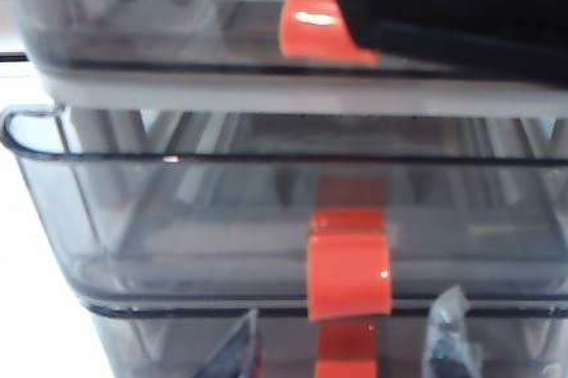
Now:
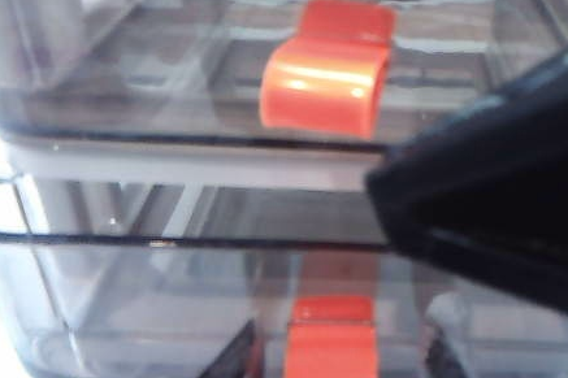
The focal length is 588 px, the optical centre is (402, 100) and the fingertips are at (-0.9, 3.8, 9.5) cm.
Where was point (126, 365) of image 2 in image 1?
[158, 283]
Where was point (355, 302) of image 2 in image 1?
[366, 213]
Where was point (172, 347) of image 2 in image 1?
[201, 262]
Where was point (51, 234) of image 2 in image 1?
[87, 153]
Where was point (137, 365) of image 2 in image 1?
[168, 282]
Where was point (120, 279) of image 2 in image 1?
[151, 210]
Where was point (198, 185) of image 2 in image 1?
[221, 112]
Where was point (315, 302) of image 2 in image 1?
[331, 214]
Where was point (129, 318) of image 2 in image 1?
[160, 244]
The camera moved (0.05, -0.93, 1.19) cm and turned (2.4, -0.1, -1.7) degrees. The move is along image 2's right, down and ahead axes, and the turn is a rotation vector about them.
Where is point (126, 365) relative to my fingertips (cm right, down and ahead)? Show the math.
In image 1: (158, 283)
Lens distortion: small
Corrected for the turn = (158, 283) rotated by (-2.4, 0.1, 1.7) degrees = (150, 303)
Parallax in y = 303 - 365 = -62 px
Pixels from centre = 303 - 100 = 203 px
Depth = (focal length * move down - pixels from centre * move ahead) / parallax = (588 * (-0.93) - 203 * 1.19) / (-62) = (-546.84 - 241.57) / (-62) = -788.41 / (-62) = 12.7 cm
Right of the camera = (x - centre x) * depth / focal length = (126 - 402) * 12.7 / 588 = -6.0 cm
Down from the camera = (y - centre y) * depth / focal length = (365 - 100) * 12.7 / 588 = 5.7 cm
Offset = (right, down, depth) - fingertips = (-6.0, 5.7, 12.7) - (-0.9, 3.8, 9.5) = (-5.1, 1.9, 3.2) cm
Between the fingers? no
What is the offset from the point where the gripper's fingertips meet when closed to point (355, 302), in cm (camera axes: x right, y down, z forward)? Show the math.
In image 1: (366, 213)
Lens distortion: small
Corrected for the turn = (366, 213) rotated by (-2.4, 0.1, 1.7) degrees = (363, 238)
Parallax in y = 238 - 302 = -64 px
Pixels from centre = 238 - 100 = 138 px
Depth = (focal length * move down - pixels from centre * move ahead) / parallax = (588 * (-0.93) - 138 * 1.19) / (-64) = (-546.84 - 164.22) / (-64) = -711.06 / (-64) = 11.1 cm
Right of the camera = (x - centre x) * depth / focal length = (355 - 402) * 11.1 / 588 = -0.9 cm
Down from the camera = (y - centre y) * depth / focal length = (302 - 100) * 11.1 / 588 = 3.8 cm
Offset = (right, down, depth) - fingertips = (-0.9, 3.8, 11.1) - (-0.9, 3.8, 9.5) = (0.0, 0.0, 1.6) cm
Between the fingers? maybe
